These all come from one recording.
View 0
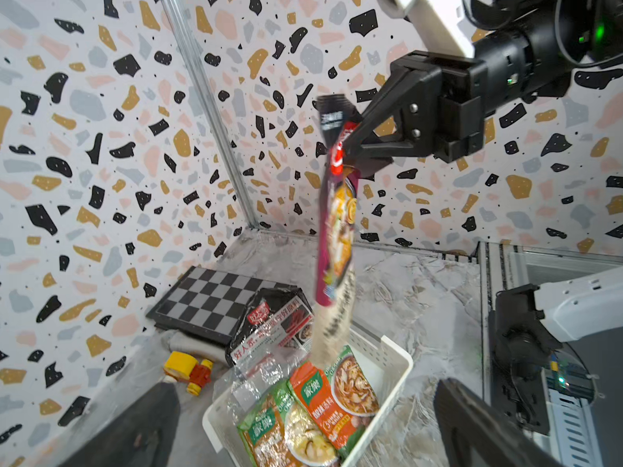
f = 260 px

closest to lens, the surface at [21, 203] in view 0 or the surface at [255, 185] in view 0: surface at [21, 203] in view 0
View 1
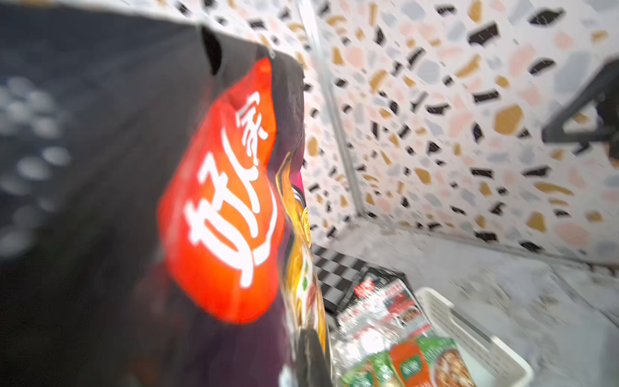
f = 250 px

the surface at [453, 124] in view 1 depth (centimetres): 67.6
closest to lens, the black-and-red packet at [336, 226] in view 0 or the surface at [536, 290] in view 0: black-and-red packet at [336, 226] in view 0
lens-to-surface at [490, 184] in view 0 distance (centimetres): 61.6
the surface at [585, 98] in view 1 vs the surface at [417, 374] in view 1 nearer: surface at [585, 98] in view 1
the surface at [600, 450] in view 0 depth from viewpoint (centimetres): 36.6
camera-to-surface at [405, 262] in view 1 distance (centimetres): 73.0
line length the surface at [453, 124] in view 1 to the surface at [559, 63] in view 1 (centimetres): 20.9
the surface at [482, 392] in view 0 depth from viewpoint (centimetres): 44.6
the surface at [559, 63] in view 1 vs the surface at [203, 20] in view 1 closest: surface at [559, 63] in view 1
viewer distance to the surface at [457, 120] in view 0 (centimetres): 21.3
